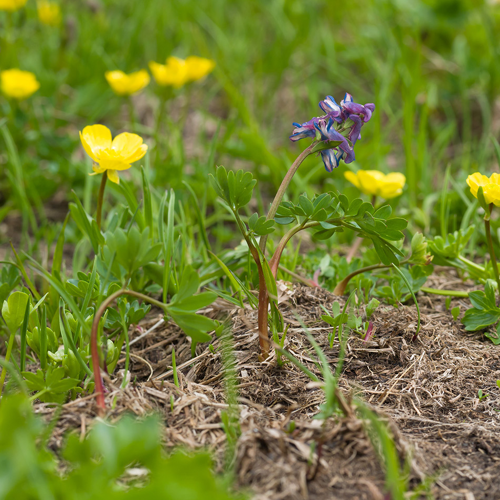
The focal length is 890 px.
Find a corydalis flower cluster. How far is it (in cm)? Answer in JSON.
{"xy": [336, 129], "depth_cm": 33.5}
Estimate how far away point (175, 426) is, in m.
0.322
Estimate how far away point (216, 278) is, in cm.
41.1
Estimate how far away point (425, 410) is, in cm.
34.1
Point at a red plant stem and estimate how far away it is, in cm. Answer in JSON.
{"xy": [95, 339], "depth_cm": 31.5}
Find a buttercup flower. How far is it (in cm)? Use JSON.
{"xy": [112, 150], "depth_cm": 36.6}
